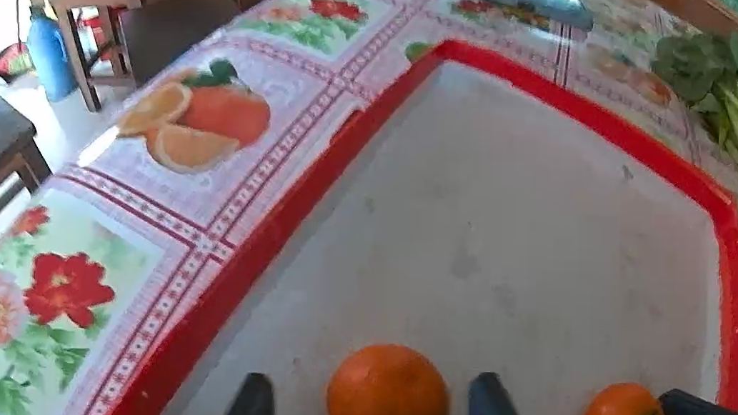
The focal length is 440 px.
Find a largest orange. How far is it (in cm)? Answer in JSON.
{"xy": [387, 403], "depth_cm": 11.2}
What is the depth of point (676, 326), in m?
0.17
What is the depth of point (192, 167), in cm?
17.9
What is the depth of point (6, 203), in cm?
86.5
